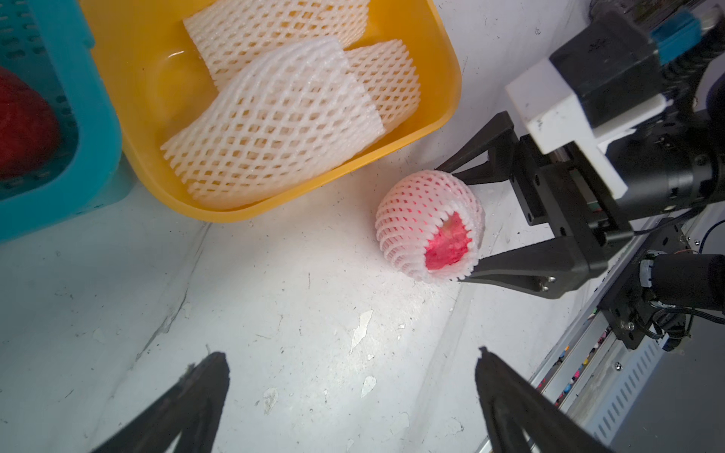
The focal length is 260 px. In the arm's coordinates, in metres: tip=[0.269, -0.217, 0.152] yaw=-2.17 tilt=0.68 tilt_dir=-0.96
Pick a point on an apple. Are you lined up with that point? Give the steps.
Apple: at (447, 247)
Spot straight below the gripper: (314, 311)
Error right in the image ≈ 0.088 m
Error up in the image ≈ 0.048 m
Image right, in the arm's axes = (cos(yaw), sin(yaw)) = (cos(-2.17), sin(-2.17)) = (-0.564, -0.826)
Image up, in the arm's axes = (-sin(yaw), cos(yaw)) = (0.826, -0.564)
Move = error right × image right + error up × image up = 0.088 × (-0.564, -0.826) + 0.048 × (0.826, -0.564) = (-0.010, -0.100) m
New position = tip + move = (0.269, -0.217) + (-0.010, -0.100) = (0.259, -0.317) m
Distance to move = √((-0.010)² + (-0.100)²) = 0.100 m
Lined up (within 0.02 m)? 0.100 ≥ 0.02, so no
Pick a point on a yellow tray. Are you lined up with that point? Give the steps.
Yellow tray: at (431, 78)
Spot straight below the gripper: (314, 311)
Error right in the image ≈ 0.095 m
Error up in the image ≈ 0.194 m
Image right, in the arm's axes = (cos(yaw), sin(yaw)) = (cos(-2.17), sin(-2.17)) = (-0.564, -0.826)
Image up, in the arm's axes = (-sin(yaw), cos(yaw)) = (0.826, -0.564)
Move = error right × image right + error up × image up = 0.095 × (-0.564, -0.826) + 0.194 × (0.826, -0.564) = (0.107, -0.188) m
New position = tip + move = (0.269, -0.217) + (0.107, -0.188) = (0.376, -0.405) m
Distance to move = √(0.107² + (-0.188)²) = 0.216 m
Lined up (within 0.02 m)? 0.216 ≥ 0.02, so no
